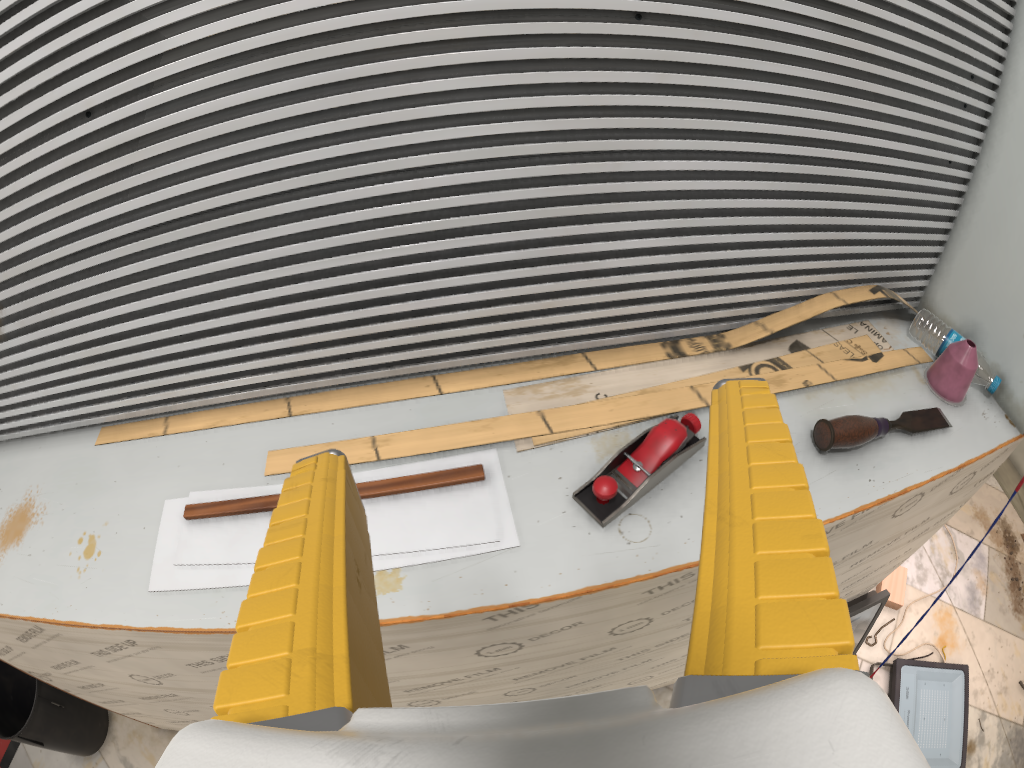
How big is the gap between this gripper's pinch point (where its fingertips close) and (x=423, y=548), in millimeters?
357

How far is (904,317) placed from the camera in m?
0.730

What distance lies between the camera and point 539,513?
51.0 cm

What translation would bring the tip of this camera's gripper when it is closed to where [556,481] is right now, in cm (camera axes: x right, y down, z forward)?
(4.2, 8.1, 37.0)

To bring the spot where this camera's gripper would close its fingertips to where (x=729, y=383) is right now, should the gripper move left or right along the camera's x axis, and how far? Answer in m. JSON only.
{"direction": "right", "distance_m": 0.061}

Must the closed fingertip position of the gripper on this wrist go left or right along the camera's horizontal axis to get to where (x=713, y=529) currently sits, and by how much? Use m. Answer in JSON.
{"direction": "right", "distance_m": 0.031}

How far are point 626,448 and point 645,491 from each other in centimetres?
5.0

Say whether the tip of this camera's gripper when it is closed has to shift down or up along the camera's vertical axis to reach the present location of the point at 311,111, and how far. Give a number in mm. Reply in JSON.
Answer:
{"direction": "up", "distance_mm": 275}

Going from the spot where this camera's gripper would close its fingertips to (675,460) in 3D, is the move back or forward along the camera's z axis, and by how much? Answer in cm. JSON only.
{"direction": "forward", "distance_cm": 35.0}

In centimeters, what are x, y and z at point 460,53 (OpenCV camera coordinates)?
(-4.6, -29.7, 39.0)

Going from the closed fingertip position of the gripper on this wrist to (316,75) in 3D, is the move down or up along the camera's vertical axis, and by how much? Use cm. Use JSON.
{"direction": "up", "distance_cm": 30.1}

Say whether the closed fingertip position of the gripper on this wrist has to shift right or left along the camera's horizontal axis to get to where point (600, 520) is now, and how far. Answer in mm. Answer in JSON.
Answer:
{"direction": "right", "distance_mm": 83}

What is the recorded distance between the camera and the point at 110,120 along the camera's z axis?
34.2 centimetres

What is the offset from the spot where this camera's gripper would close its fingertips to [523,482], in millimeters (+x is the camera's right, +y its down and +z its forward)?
(6, 82, 371)

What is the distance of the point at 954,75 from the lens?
0.422 meters

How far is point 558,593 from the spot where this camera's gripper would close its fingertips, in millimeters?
331

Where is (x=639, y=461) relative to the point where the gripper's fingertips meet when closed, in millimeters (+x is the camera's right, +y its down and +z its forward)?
(129, 59, 357)

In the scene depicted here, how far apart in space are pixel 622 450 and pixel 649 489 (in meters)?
0.051

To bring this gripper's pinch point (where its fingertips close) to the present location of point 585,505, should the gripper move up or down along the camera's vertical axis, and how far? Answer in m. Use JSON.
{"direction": "down", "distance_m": 0.101}

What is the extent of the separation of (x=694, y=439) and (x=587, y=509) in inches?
6.24
